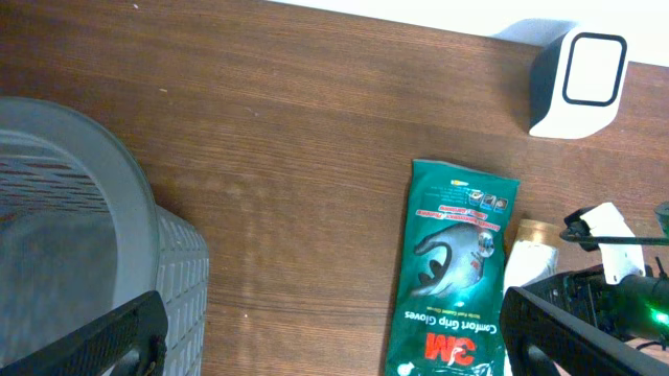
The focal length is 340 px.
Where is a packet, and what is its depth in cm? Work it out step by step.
Location: (446, 343)
Edges: (402, 267), (503, 276)
Apparent span = √((503 - 402)² + (276 - 267)²) = 101 px
Actual span ≈ 12.7 cm
Depth = focal length · actual span / apparent span = 340 · 12.7 / 101 = 42.8 cm
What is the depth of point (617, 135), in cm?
49.3
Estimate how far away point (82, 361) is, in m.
0.064
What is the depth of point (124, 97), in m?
0.442
